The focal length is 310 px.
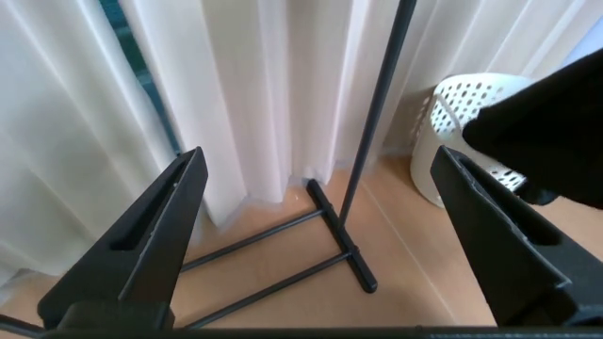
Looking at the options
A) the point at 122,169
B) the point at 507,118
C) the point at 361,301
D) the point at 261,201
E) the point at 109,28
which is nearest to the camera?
the point at 109,28

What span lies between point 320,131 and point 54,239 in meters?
0.743

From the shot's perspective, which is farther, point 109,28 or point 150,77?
point 150,77

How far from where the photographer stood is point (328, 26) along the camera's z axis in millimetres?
622

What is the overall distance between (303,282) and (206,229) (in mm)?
352

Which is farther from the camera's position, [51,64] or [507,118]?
[507,118]

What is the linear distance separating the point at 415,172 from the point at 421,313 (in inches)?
18.04

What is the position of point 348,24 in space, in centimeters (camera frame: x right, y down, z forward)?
(9.9, -28.6, 60.1)

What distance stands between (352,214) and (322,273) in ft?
0.765

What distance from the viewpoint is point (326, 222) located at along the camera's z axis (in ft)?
3.351

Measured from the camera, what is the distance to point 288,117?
0.835 metres

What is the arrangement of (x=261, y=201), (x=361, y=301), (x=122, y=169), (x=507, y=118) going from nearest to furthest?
(x=507, y=118) → (x=122, y=169) → (x=361, y=301) → (x=261, y=201)

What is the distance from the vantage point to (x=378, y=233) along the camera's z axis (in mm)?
1012

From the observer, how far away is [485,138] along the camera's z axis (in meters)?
0.735

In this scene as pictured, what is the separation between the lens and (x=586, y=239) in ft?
3.344

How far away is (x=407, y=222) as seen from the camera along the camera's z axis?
3.405 ft

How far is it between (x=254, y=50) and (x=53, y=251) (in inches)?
29.25

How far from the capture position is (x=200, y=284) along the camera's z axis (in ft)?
2.926

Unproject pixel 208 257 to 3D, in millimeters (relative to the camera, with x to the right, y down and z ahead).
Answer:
(-268, 265, 928)

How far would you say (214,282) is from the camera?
89.8 centimetres

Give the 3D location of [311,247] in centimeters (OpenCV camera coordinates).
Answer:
(4.3, 24.4, 97.3)

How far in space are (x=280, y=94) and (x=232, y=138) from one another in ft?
0.579

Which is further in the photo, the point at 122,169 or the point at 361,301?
the point at 361,301
